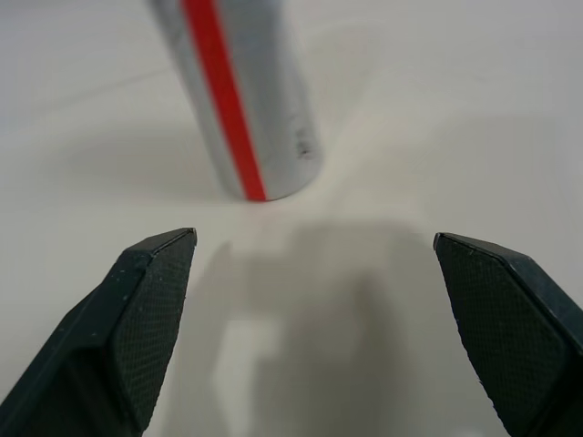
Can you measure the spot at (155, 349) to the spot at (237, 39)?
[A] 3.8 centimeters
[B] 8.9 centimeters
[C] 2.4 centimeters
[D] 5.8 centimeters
B
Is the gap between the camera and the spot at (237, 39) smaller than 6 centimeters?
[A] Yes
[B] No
B
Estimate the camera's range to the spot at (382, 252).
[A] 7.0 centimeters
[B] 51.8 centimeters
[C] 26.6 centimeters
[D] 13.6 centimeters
D
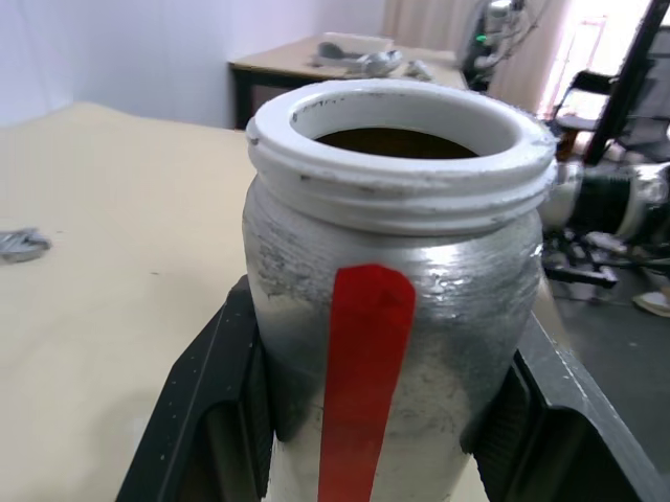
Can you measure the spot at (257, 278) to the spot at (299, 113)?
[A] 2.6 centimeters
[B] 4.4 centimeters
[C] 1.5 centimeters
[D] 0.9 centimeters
A
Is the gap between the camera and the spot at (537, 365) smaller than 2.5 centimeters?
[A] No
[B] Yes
A
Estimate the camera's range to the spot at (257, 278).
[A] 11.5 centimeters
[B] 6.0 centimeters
B
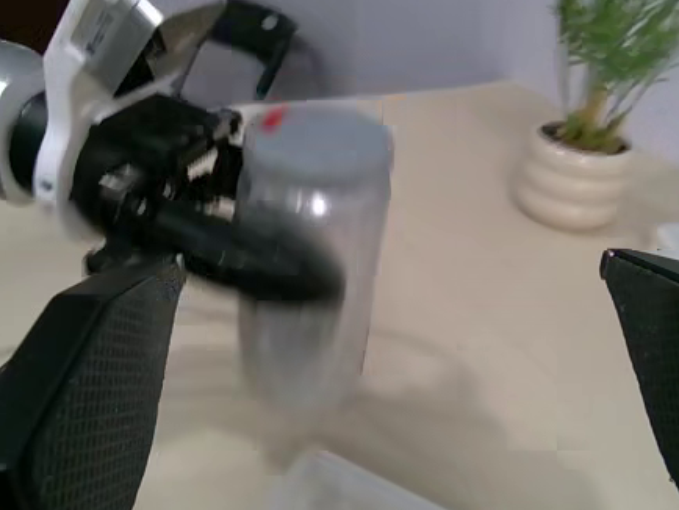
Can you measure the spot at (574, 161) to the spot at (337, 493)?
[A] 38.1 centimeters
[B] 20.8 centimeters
A
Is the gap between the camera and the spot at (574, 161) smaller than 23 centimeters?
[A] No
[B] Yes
A
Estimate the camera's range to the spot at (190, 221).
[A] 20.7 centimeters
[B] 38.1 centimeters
A
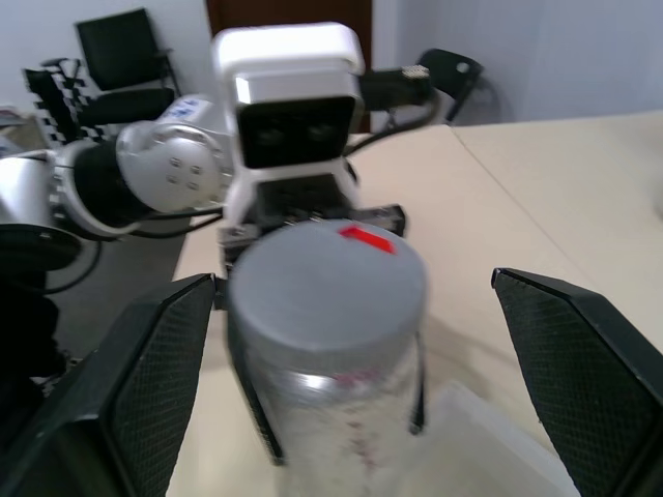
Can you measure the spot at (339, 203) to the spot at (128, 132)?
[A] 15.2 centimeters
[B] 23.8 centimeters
A
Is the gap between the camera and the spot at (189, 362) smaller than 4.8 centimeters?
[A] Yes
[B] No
B
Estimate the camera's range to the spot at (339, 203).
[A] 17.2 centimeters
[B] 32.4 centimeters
A
